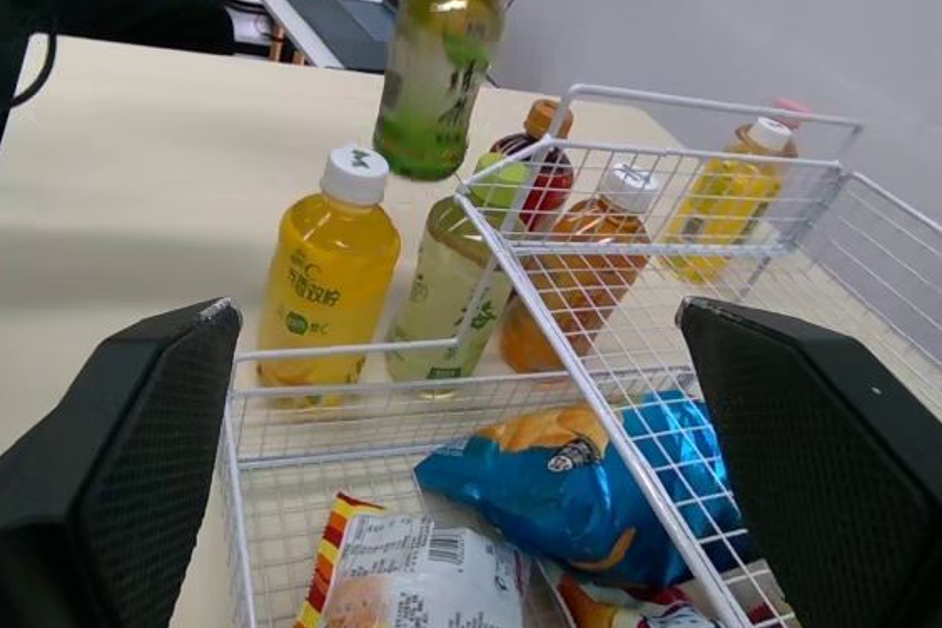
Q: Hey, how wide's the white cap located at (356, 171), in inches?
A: About 1.1 inches.
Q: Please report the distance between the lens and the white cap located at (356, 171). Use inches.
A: About 11.9 inches.
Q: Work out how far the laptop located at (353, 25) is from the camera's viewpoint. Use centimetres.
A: About 122.1 centimetres.
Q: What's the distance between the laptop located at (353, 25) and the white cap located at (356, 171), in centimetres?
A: About 100.5 centimetres.
